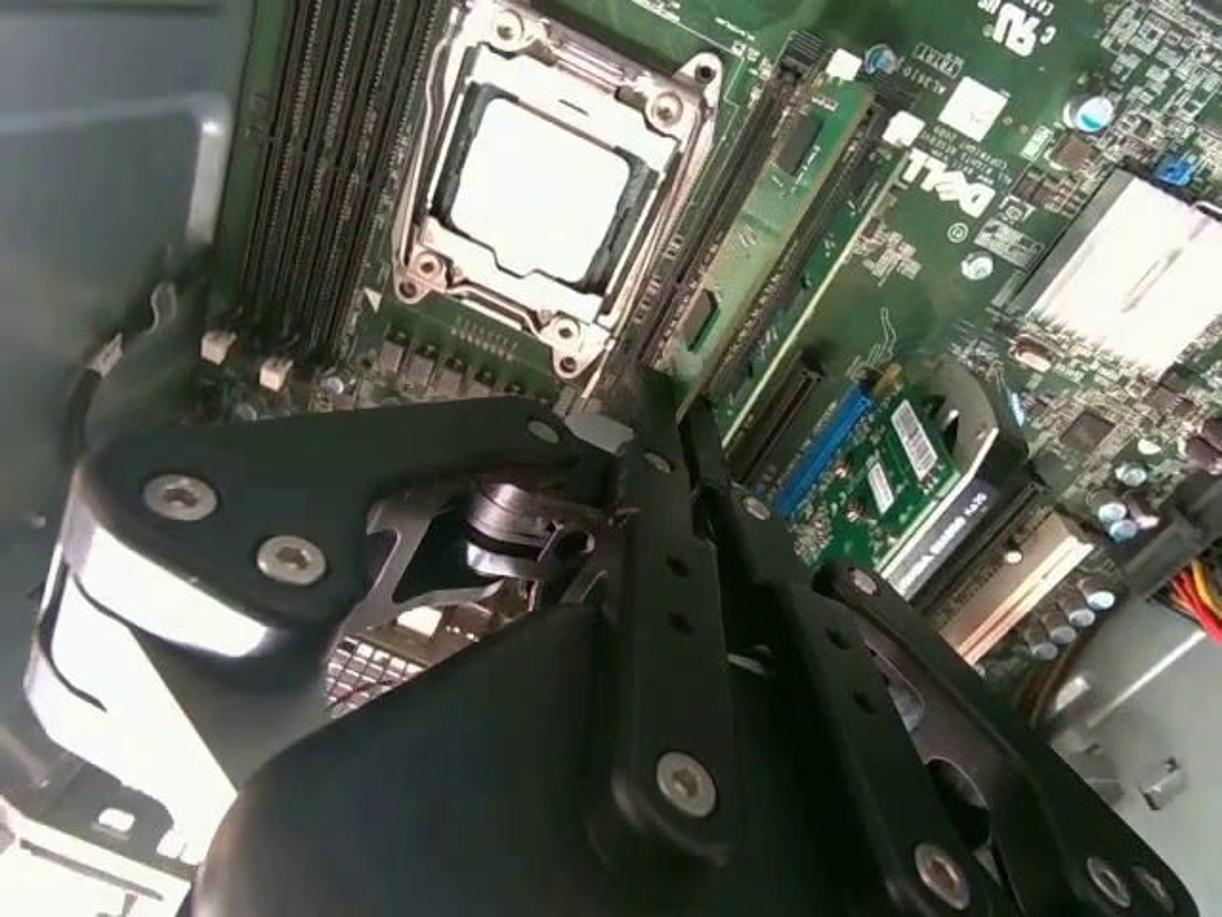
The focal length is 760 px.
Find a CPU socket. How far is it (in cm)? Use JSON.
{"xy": [562, 153], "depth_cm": 20.8}
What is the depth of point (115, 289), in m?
0.212
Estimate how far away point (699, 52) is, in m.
0.197
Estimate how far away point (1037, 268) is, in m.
0.213
